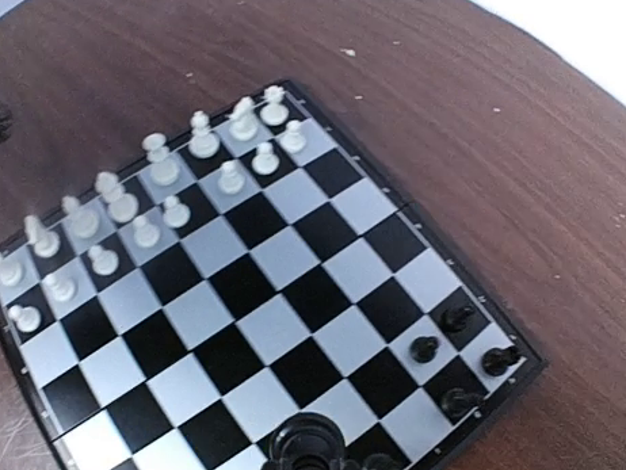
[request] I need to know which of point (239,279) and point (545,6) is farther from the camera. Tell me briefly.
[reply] Given point (239,279) and point (545,6), the farther one from the lens is point (545,6).
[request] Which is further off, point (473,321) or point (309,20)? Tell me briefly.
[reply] Measured from the camera, the farther of point (473,321) and point (309,20) is point (309,20).
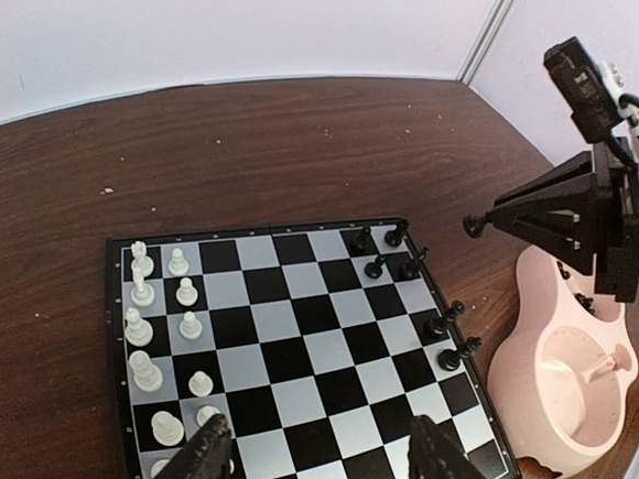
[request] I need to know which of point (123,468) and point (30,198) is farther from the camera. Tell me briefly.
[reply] Given point (123,468) and point (30,198), the farther one from the lens is point (30,198).
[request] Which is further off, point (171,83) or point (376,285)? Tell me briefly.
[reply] Measured from the camera, the farther of point (171,83) and point (376,285) is point (171,83).
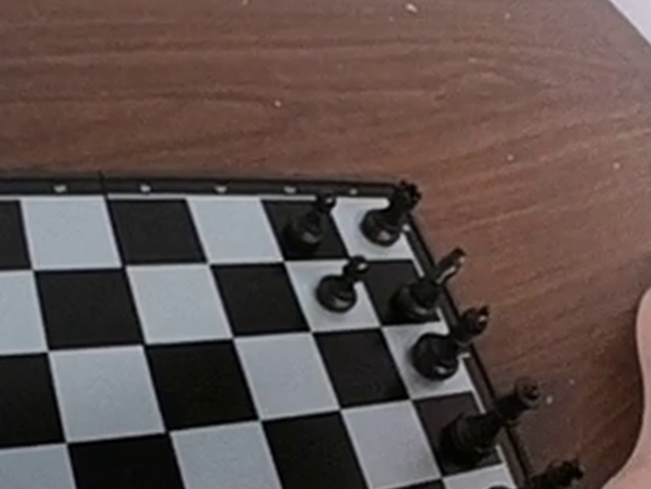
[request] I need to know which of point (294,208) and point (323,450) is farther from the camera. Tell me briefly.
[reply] Given point (294,208) and point (323,450), the farther one from the lens is point (294,208).
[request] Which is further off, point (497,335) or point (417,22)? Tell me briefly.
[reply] Measured from the camera, the farther of point (497,335) and point (417,22) is point (417,22).
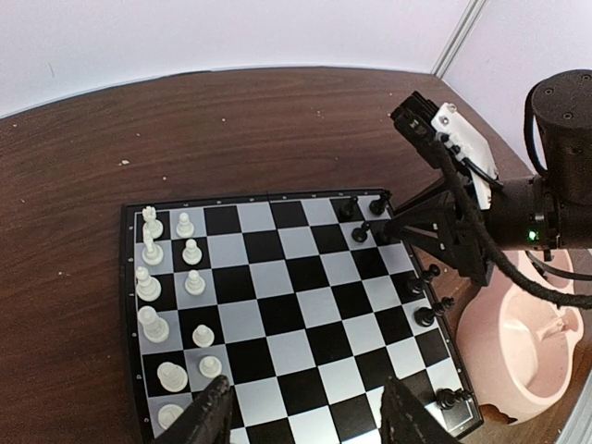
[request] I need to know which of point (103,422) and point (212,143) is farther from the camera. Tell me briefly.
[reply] Given point (103,422) and point (212,143), the farther one from the lens is point (212,143).
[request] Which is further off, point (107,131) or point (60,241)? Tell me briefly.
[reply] Measured from the camera, the farther of point (107,131) and point (60,241) is point (107,131).
